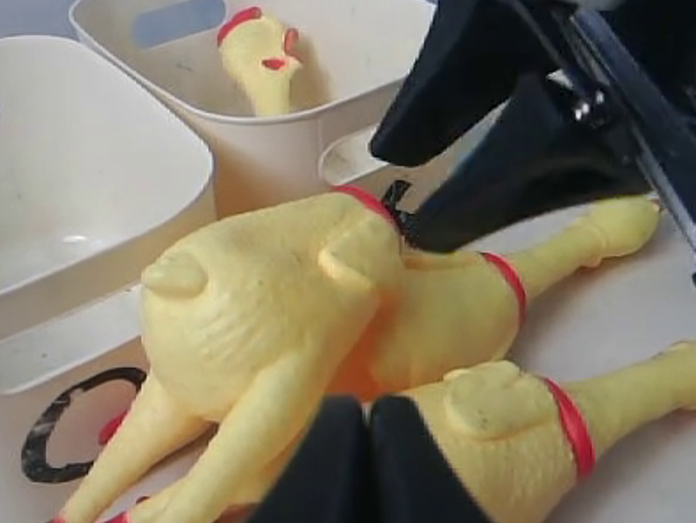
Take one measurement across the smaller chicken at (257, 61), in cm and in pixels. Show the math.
Actual span ≈ 5.2 cm
Edge pixels: (225, 67), (296, 56)
Apparent span = √((296 - 225)² + (67 - 56)²) = 72 px
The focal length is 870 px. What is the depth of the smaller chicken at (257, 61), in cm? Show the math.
Distance from the camera = focal length · actual span / apparent span = 870 · 5.2 / 72 = 62.8 cm
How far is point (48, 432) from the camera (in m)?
0.375
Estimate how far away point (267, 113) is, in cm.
56.6
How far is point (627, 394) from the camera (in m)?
0.396
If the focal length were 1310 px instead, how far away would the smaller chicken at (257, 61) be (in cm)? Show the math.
Distance from the camera = focal length · actual span / apparent span = 1310 · 5.2 / 72 = 94.6 cm
